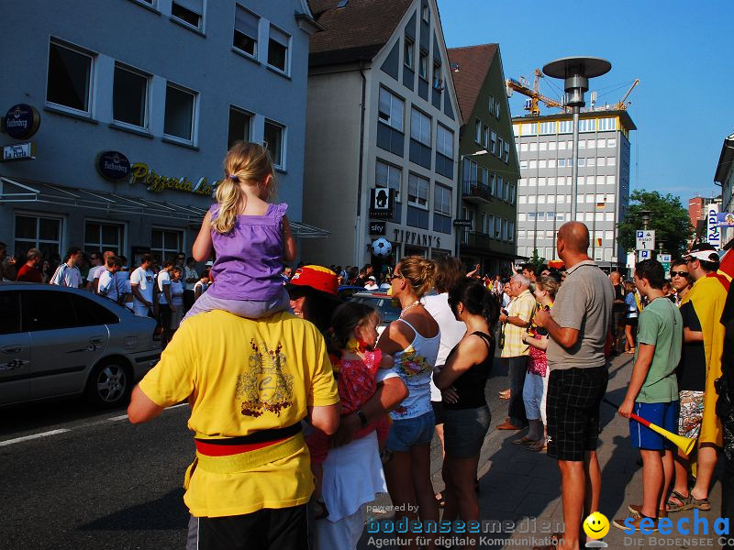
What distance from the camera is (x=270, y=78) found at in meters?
21.4

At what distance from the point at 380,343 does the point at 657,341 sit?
2144 mm

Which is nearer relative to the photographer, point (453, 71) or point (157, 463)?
point (157, 463)

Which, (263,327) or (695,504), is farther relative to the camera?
(695,504)

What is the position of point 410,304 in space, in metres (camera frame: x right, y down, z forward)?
(0.26, 0.18, 3.88)

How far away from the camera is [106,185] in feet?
51.5

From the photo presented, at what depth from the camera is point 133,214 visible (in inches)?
636

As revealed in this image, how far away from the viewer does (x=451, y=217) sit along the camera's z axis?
37388mm

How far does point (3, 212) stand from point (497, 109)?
3773cm

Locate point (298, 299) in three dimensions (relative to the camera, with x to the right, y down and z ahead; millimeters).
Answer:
(-299, 106, 2878)

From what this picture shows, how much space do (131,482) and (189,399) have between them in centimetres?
357

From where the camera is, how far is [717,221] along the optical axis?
58.2 ft

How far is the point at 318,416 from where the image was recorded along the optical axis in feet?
7.74

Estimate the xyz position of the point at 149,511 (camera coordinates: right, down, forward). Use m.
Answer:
(-1.54, 1.68, 4.68)

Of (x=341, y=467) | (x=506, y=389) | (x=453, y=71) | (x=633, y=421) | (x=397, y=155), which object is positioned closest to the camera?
(x=341, y=467)

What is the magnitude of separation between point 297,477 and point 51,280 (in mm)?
11675

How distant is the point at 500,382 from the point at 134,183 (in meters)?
10.5

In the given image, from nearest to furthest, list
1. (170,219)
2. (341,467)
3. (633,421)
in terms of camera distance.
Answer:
(341,467) < (633,421) < (170,219)

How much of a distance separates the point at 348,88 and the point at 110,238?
48.5 ft

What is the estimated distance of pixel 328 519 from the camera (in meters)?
2.69

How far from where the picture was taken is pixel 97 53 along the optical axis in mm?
15430

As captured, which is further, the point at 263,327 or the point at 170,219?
the point at 170,219

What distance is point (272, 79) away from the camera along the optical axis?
2144 centimetres
